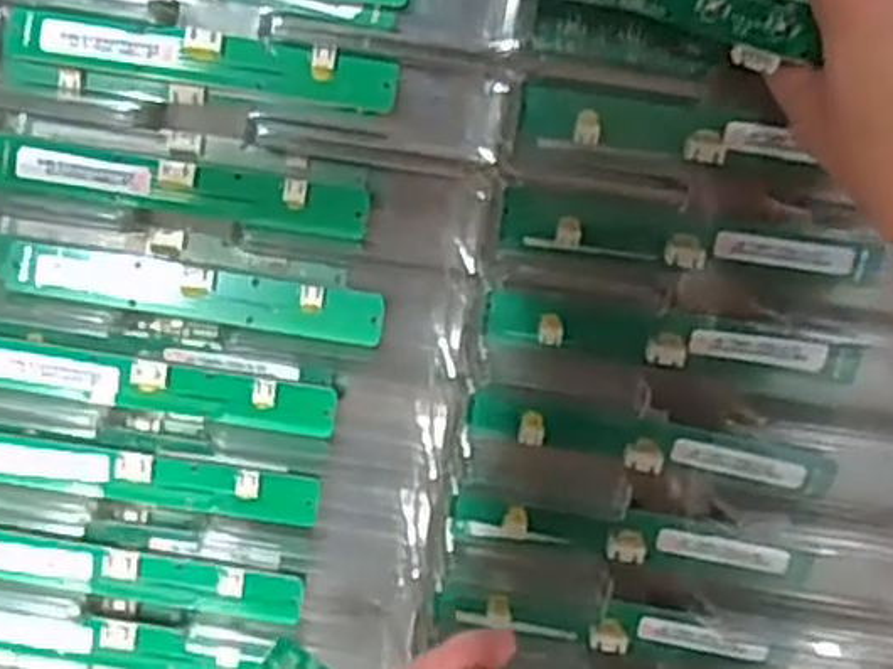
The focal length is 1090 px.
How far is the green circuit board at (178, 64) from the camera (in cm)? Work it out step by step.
Edge pixels: (5, 27), (398, 89)
Physical size ≈ 14.2 cm
Size in the image = √((398 - 5)² + (89 - 27)²) = 398 px
Depth = focal length · physical size / size in the image = 1090 · 14.2 / 398 = 38.9 cm
